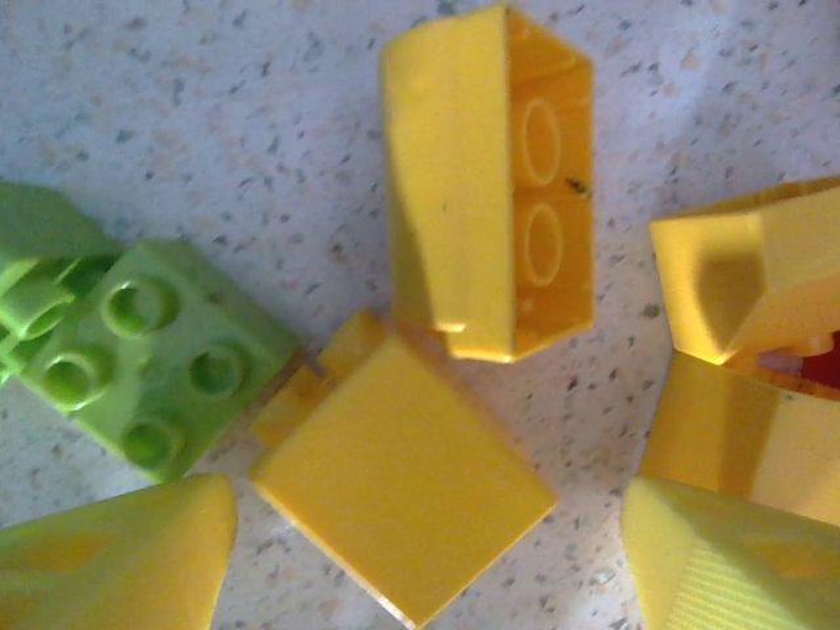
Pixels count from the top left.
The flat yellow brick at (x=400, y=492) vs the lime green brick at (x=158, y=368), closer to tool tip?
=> The flat yellow brick
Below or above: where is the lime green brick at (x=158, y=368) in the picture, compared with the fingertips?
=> Above
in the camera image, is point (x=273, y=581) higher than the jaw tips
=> No
